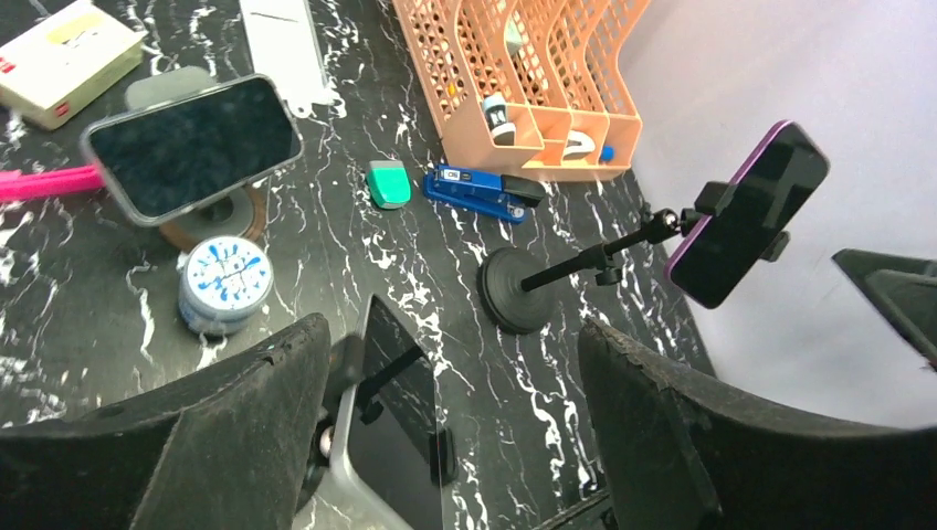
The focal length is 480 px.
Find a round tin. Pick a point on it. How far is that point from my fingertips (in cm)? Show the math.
Where the fingertips would meet: at (452, 326), depth ≈ 14.9 cm
Round tin: at (224, 282), depth ≈ 36.2 cm
Forward = object depth - fingertip depth = 36.2 - 14.9 = 21.3 cm
Right of the fingertips ≈ -17.7 cm
Down from the fingertips ≈ -0.8 cm
Total distance = √(forward² + right² + down²) = √(21.3² + (-17.7)² + (-0.8)²) = 27.7 cm
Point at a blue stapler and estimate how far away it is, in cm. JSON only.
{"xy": [481, 190], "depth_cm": 58.6}
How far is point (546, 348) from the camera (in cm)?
60.2
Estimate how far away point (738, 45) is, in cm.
72.5
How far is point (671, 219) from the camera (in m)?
0.43
